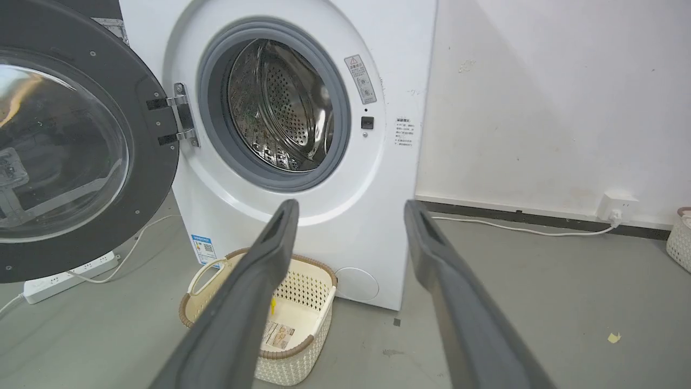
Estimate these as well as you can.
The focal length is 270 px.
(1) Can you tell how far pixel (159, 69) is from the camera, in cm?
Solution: Around 53.8cm.
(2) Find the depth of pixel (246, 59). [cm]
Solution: About 60.1cm.
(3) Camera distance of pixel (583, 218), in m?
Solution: 0.927m from the camera.
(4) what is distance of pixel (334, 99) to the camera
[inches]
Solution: It's 18.6in away.
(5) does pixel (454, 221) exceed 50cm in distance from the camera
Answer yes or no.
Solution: Yes
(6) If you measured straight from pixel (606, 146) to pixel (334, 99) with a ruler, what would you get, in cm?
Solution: roughly 92.4cm
